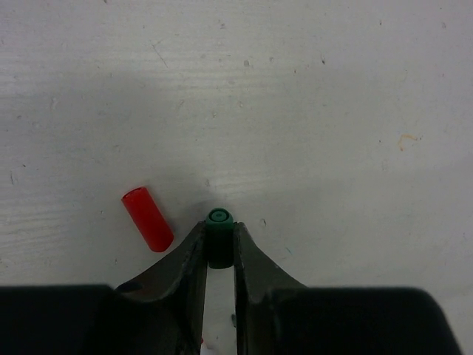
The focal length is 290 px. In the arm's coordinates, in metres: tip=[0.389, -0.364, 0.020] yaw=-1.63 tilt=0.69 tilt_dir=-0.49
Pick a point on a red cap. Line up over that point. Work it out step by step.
Red cap: pixel (138, 203)
Spot straight below the gripper: (225, 227)
Offset right in the image ≈ -0.041 m
Offset up in the image ≈ 0.018 m
Image right, in the arm's axes = (cos(yaw), sin(yaw)) = (cos(-1.63), sin(-1.63)) = (-0.059, -0.998)
Image up, in the arm's axes = (-sin(yaw), cos(yaw)) = (0.998, -0.059)
Move = offset right · image right + offset up · image up = -0.041 · (-0.059, -0.998) + 0.018 · (0.998, -0.059) = (0.020, 0.040) m
New position = tip + move = (0.389, -0.364) + (0.020, 0.040) = (0.409, -0.324) m
Length of the move = √(0.020² + 0.040²) = 0.045 m
Lined up to begin with (within 0.02 m)? 0.045 ≥ 0.02, so no
